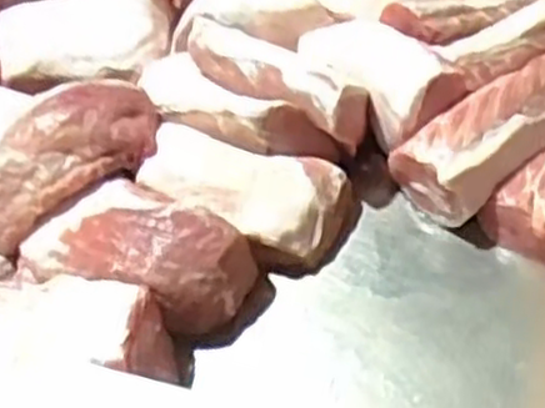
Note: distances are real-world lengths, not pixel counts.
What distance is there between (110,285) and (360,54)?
32.8 cm

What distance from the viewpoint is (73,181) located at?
2.526 ft

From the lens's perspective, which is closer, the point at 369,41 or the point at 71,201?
the point at 71,201

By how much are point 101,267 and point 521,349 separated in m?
0.335

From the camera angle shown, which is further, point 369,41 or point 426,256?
point 369,41

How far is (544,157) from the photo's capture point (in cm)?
74.2

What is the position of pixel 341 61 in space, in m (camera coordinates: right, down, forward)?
(0.069, -0.138, 0.851)

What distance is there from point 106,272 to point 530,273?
13.44 inches

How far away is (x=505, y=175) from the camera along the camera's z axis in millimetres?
741

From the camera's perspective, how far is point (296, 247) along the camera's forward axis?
29.73 inches

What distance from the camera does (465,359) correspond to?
0.676 metres

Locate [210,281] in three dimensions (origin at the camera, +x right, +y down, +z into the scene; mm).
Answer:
(-44, 61, 710)

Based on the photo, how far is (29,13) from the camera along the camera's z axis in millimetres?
969

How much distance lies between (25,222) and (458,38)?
414 mm

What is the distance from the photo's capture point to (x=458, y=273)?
73.6 centimetres

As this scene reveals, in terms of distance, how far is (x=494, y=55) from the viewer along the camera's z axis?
2.653ft

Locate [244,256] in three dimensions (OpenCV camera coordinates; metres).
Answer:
(-0.019, 0.043, 0.745)

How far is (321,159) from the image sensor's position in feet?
2.631

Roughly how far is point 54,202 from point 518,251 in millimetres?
386

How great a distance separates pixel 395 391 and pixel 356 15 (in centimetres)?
41.9
